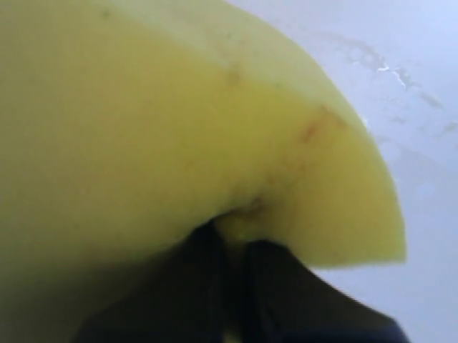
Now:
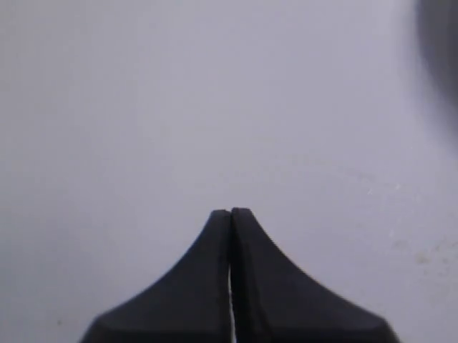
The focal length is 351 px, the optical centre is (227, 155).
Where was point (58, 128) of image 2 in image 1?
out of view
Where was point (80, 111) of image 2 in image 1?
out of view
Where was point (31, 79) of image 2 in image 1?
out of view
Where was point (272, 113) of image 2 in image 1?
out of view
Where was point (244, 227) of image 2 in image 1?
on the gripper
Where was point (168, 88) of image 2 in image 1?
out of view
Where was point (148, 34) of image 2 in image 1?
out of view
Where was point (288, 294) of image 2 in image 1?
on the gripper
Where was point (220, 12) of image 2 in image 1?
out of view
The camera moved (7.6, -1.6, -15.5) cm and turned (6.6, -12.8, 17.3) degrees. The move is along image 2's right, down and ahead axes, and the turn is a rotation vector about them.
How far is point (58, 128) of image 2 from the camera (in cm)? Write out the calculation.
Match in image 1: out of view, so can't triangulate
Depth ~ 27.3 cm
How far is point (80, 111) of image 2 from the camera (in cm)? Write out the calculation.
Match in image 1: out of view, so can't triangulate
Depth ~ 27.0 cm
